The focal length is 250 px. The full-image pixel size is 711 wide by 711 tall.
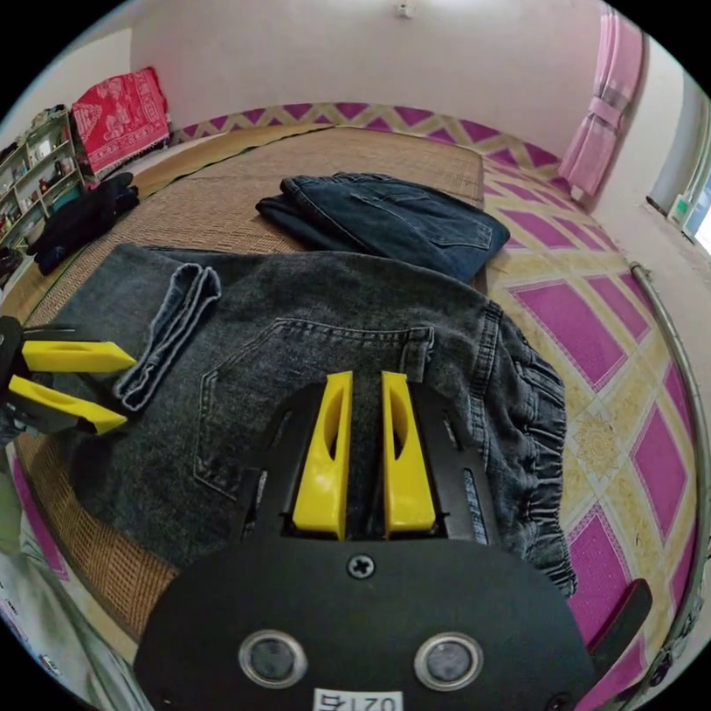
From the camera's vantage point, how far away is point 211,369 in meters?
0.220

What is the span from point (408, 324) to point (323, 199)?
10.81 inches

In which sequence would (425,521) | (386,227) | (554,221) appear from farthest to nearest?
1. (554,221)
2. (386,227)
3. (425,521)

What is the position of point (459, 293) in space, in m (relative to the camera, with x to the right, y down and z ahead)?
(0.098, -0.060, 0.219)

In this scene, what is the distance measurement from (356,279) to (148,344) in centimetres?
25.3

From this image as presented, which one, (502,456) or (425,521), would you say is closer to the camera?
(425,521)

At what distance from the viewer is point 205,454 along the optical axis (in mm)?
171

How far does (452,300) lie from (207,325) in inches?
10.32

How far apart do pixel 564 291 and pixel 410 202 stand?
1.066 feet

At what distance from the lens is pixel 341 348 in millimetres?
219

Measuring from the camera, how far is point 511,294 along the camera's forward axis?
0.321 meters

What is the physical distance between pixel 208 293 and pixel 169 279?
0.095 metres

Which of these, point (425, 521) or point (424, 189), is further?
point (424, 189)

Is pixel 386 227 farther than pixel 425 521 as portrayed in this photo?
Yes

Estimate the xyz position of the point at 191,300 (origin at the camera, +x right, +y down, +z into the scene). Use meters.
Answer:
(-0.203, -0.072, 0.267)

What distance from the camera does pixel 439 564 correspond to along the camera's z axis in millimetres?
39

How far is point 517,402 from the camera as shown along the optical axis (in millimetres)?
176

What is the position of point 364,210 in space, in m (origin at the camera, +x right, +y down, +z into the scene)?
(0.011, -0.210, 0.327)

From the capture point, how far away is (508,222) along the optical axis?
49.9 cm

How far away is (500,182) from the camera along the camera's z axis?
0.772 m

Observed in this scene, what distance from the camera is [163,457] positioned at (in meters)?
0.167

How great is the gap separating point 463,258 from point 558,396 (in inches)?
7.90

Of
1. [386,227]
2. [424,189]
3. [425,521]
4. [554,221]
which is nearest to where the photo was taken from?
[425,521]
